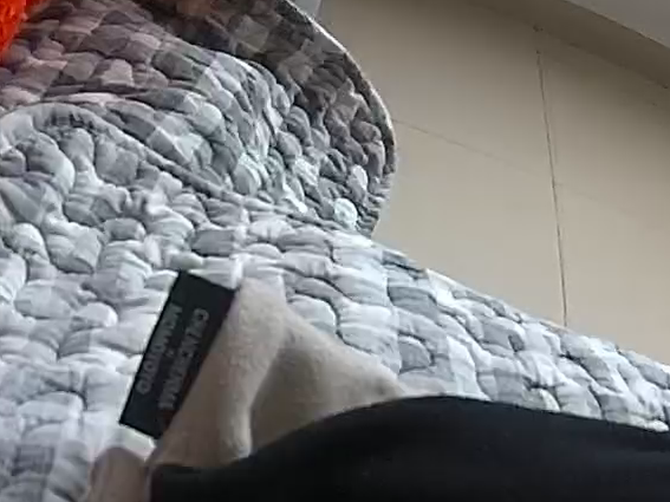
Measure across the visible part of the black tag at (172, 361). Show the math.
Real size ≈ 3.4 cm
Edges: (142, 435), (207, 279)
Apparent size = √((207 - 142)² + (435 - 279)²) = 169 px
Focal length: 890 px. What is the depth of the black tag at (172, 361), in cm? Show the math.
Depth = focal length · real size / apparent size = 890 · 3.4 / 169 = 17.9 cm
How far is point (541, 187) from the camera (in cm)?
124.9
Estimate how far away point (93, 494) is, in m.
0.160
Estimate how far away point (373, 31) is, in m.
1.529
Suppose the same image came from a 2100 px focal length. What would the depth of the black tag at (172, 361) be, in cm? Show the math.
Depth = focal length · real size / apparent size = 2100 · 3.4 / 169 = 42.2 cm
